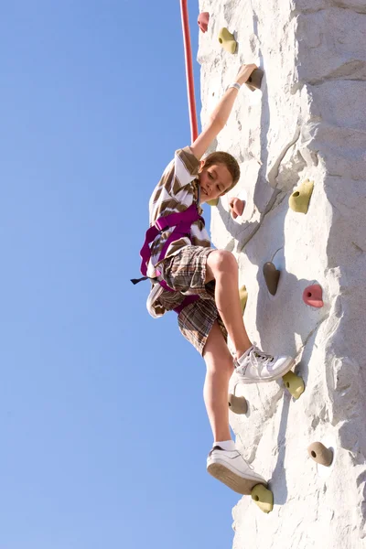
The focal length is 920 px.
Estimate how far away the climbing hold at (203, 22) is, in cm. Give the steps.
Endpoints: (206, 11), (202, 32)
True size ≈ 10.3 cm
Apparent size = √((206 - 202)² + (32 - 11)²) = 21 px
Depth = focal length × true size / apparent size = 920 × 10.3 / 21 = 451.2 cm
